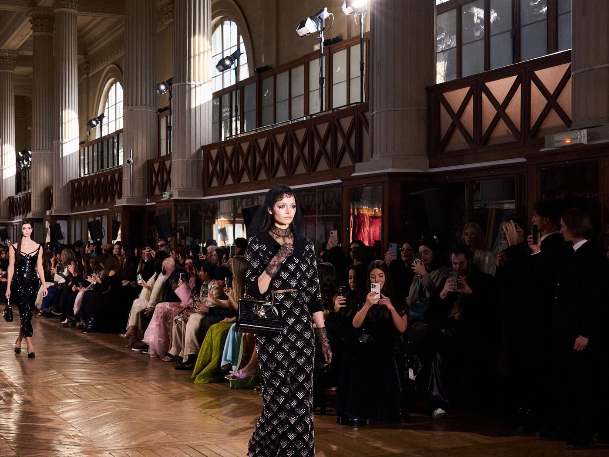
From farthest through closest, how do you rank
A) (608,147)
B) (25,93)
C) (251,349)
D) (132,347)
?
(25,93) → (132,347) → (251,349) → (608,147)

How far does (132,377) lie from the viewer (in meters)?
8.76

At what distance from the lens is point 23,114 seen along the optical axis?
42913mm

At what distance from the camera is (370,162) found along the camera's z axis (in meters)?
10.3

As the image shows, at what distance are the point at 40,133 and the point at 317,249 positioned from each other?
51.8 ft

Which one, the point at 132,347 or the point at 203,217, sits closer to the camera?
the point at 132,347

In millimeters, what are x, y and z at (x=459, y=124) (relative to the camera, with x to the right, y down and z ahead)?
(1829, -1231, 9663)

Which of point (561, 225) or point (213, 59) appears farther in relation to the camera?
point (213, 59)

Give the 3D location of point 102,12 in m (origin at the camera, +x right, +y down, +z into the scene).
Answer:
(-6.70, -7.18, 27.73)

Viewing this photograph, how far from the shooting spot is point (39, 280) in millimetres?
10356

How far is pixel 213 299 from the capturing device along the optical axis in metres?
8.79

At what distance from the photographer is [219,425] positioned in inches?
250

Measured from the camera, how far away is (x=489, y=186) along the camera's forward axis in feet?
30.5

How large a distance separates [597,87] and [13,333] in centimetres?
977

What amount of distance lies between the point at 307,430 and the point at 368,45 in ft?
33.5

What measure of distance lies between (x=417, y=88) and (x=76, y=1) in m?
17.8

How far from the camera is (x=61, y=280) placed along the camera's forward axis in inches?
622

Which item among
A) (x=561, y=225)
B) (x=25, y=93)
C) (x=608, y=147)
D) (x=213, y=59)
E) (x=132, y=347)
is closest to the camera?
(x=561, y=225)

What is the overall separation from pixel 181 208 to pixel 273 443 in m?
13.5

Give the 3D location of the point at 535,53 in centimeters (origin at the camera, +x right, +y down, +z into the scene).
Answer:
(309, -234, 1091)

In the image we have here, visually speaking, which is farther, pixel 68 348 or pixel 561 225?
pixel 68 348

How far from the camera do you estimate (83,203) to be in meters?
25.0

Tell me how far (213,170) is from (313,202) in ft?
13.2
